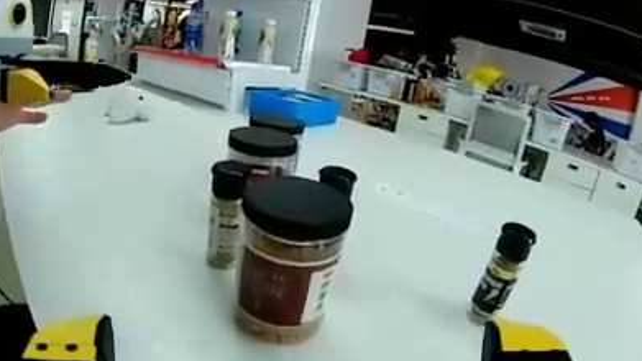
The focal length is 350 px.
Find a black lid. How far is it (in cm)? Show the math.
Position in the image: (294, 209)
Edges: (243, 209), (352, 209)
Size in the image = 352 - 243 = 109 px
True size: about 8.0 cm
Distance from the camera = focal length * true size / size in the image = 350 * 8.0 / 109 = 25.7 cm
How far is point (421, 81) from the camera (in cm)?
266.2
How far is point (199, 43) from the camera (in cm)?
128.5
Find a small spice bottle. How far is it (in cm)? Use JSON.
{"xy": [229, 173], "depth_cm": 32.6}
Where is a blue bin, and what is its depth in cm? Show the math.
Position in the image: (317, 110)
Edges: (248, 96), (338, 115)
Size in the image = sqrt((338 - 248)^2 + (115 - 96)^2) = 92 px
True size: about 31.9 cm
Distance from the camera = focal length * true size / size in the image = 350 * 31.9 / 92 = 121.4 cm
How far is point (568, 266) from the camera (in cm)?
43.1
